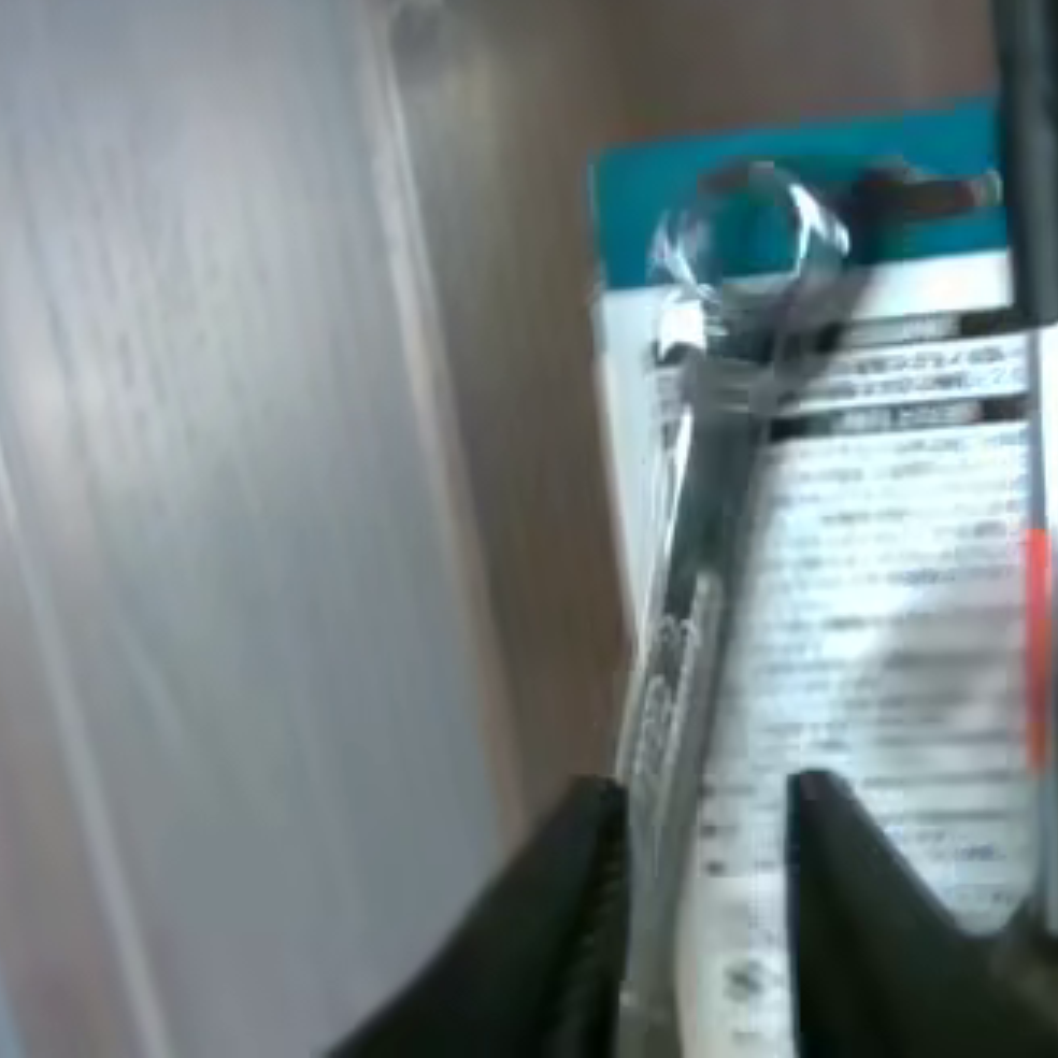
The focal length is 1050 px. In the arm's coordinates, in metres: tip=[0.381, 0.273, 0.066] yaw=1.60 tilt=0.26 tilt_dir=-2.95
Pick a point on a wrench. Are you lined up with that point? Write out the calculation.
Wrench: pixel (698, 511)
Spot straight below the gripper: (702, 669)
Gap right in the image: about 0.000 m
Gap up in the image: about 0.022 m
Image right, in the arm's axes = (cos(yaw), sin(yaw)) = (cos(1.60), sin(1.60)) = (-0.029, 1.000)
Image up, in the arm's axes = (-sin(yaw), cos(yaw)) = (-1.000, -0.029)
Move = gap right * image right + gap up * image up = 0.000 * (-0.029, 1.000) + 0.022 * (-1.000, -0.029) = (-0.022, -0.001) m
New position = tip + move = (0.381, 0.273) + (-0.022, -0.001) = (0.359, 0.272) m
Length of the move = sqrt((-0.022)^2 + (-0.001)^2) = 0.022 m
Lined up (within 0.02 m)? 0.022 >= 0.02, so no
